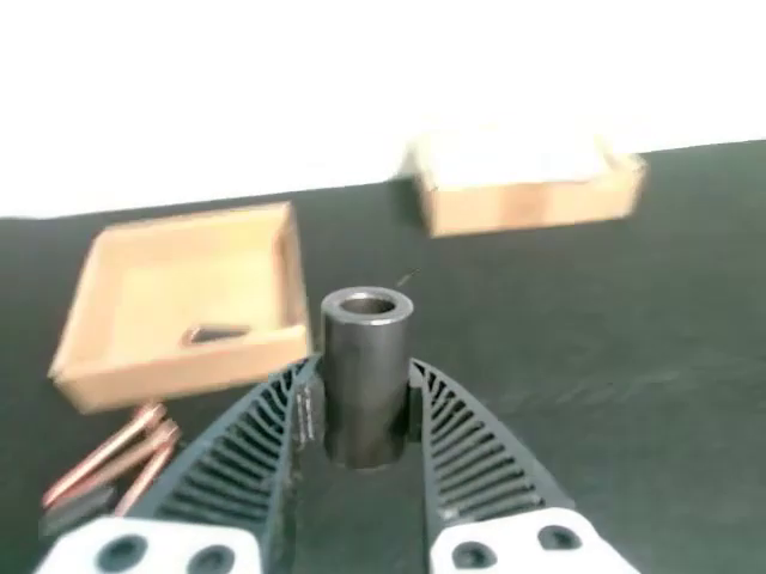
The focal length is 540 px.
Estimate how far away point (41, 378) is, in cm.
38.2
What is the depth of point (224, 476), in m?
0.090
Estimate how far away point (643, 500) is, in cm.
30.6
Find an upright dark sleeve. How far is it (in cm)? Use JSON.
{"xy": [366, 395], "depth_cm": 11.8}
